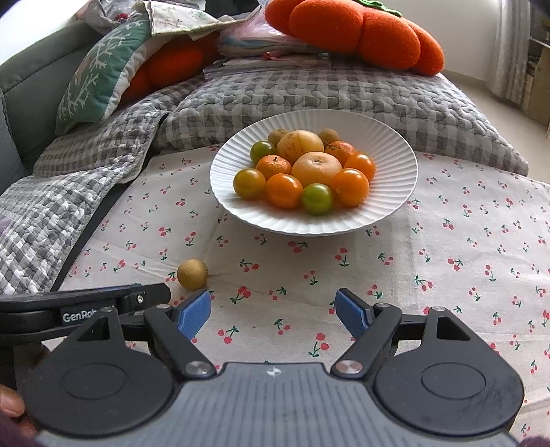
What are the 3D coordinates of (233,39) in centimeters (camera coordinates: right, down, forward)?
(-9.1, -44.3, 45.8)

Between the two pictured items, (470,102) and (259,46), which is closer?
(470,102)

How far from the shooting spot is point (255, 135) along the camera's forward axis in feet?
0.982

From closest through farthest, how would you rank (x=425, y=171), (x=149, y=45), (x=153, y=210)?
(x=425, y=171) < (x=153, y=210) < (x=149, y=45)

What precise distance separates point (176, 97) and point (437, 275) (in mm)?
527

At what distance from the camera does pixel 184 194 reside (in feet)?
1.010

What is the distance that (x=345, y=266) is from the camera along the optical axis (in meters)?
0.208

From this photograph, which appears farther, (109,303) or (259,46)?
(259,46)

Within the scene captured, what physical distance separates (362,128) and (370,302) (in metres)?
0.207

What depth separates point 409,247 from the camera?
0.206 m

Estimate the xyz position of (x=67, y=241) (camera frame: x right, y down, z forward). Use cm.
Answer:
(-26.6, 1.1, 25.2)

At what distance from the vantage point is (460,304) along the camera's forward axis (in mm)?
165

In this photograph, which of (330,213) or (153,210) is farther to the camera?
(153,210)

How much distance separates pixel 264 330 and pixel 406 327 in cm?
12.5

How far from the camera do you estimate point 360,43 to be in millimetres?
309

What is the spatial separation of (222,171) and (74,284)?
23.2 centimetres

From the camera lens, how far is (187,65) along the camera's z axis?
0.466 metres

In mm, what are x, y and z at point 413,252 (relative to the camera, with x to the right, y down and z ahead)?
(124, 17, 203)

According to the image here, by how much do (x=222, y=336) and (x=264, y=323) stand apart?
0.035 metres

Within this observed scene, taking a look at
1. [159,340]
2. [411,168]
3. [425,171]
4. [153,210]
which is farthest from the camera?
[153,210]

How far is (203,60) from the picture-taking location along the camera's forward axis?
1.613 ft

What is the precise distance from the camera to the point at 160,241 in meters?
0.263

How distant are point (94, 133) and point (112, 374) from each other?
1.778 feet
